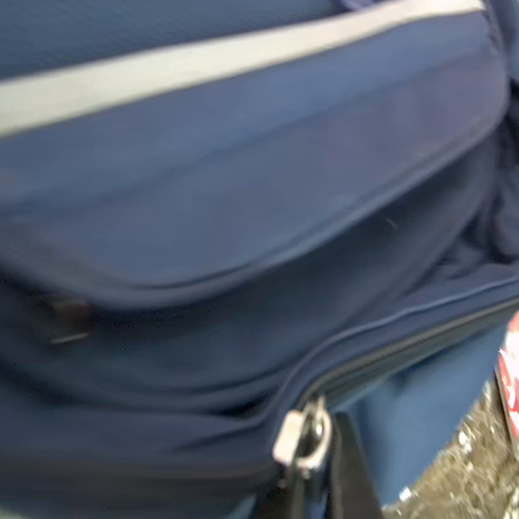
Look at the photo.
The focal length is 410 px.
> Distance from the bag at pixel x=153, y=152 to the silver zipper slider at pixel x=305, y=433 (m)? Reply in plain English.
Just about 0.062 m.
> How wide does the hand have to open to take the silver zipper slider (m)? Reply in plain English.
It's about 0.010 m across.
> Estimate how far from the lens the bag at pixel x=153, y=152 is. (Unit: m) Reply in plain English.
0.087 m, roughly.
